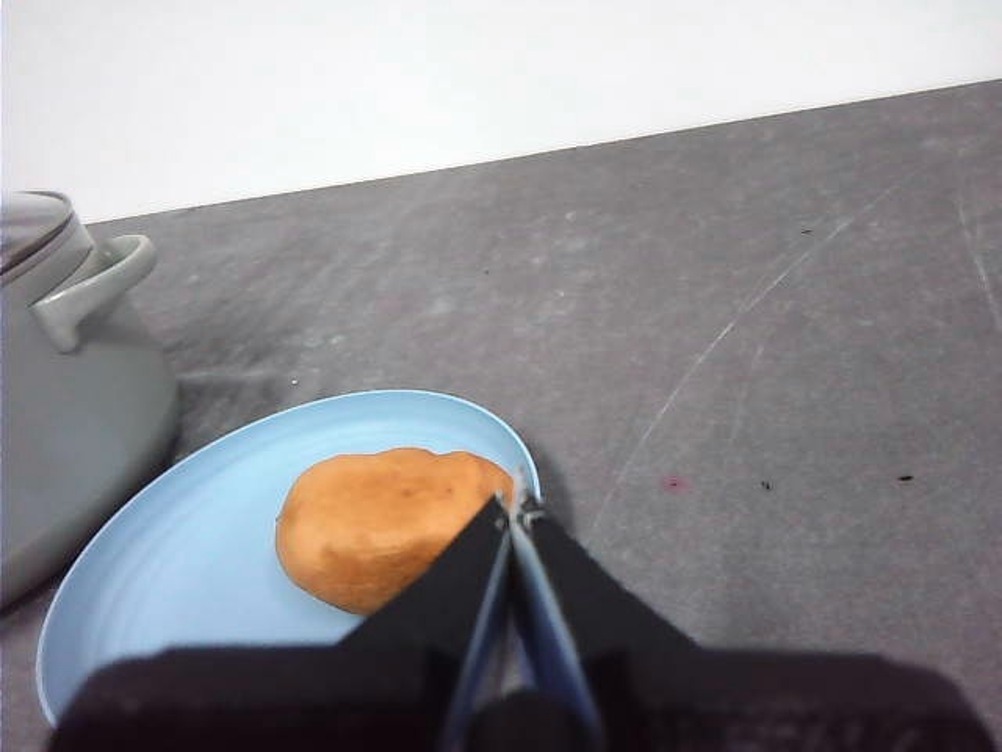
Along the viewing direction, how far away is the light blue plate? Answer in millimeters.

317 mm

